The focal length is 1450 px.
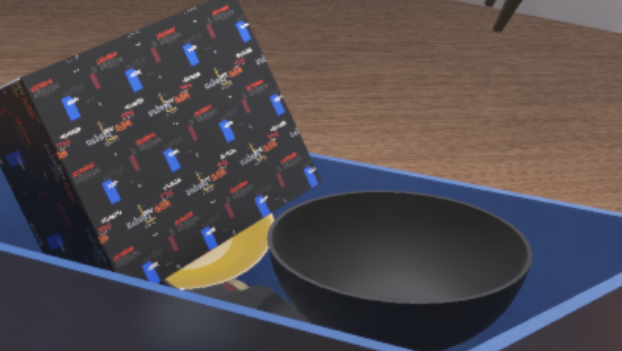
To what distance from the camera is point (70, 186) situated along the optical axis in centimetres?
92.5

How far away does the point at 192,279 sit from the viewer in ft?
3.615

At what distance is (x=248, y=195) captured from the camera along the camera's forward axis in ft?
3.375

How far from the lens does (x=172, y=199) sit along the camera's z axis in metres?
0.979

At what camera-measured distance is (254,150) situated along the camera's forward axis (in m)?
1.045

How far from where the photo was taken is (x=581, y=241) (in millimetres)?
1085

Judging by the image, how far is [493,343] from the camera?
0.753m

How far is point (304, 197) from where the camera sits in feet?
4.017
